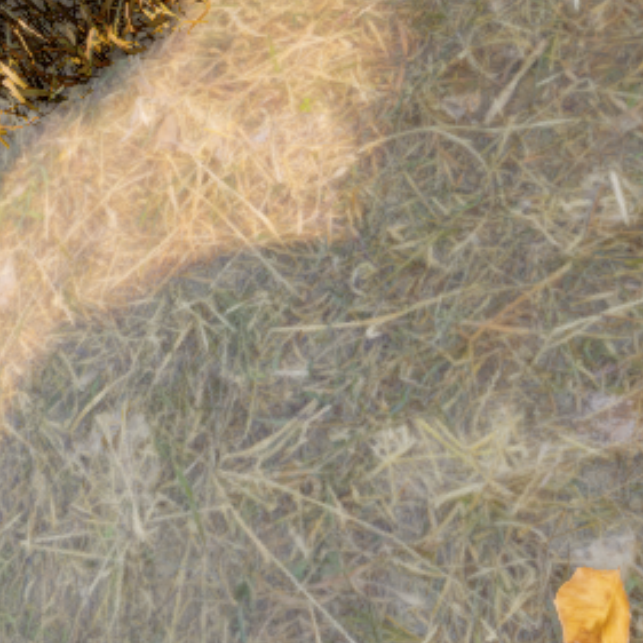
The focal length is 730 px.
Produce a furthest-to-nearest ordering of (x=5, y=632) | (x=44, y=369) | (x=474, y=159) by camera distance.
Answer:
(x=44, y=369)
(x=5, y=632)
(x=474, y=159)

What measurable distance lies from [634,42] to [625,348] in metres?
1.38

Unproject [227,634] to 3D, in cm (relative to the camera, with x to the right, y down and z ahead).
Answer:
(-41, 126, 314)

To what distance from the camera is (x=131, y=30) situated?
4.00 metres

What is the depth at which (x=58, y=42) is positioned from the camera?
4.38 m

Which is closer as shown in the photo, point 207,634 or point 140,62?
point 207,634

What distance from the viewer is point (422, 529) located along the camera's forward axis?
2.97 meters

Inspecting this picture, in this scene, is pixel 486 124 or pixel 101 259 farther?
pixel 101 259

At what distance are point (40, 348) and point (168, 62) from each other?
182 centimetres

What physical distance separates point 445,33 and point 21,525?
3266mm

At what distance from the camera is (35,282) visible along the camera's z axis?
4.06 metres

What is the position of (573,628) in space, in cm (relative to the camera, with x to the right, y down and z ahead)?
(52, 64, 170)

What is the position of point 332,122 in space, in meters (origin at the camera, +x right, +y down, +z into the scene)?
(0.05, -1.03, 3.66)

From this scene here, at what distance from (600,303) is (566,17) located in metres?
1.40

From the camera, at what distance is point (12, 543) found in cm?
370

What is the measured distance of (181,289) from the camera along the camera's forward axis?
370 centimetres

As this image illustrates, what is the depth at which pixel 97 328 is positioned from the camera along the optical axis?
383 centimetres

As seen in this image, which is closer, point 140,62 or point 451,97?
point 451,97

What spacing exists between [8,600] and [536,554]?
2.51m

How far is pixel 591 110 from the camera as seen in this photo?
321 centimetres

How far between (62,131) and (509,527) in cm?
328

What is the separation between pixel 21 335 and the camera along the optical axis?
4.01 meters

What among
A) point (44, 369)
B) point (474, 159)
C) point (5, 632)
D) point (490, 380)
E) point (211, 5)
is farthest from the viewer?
point (211, 5)
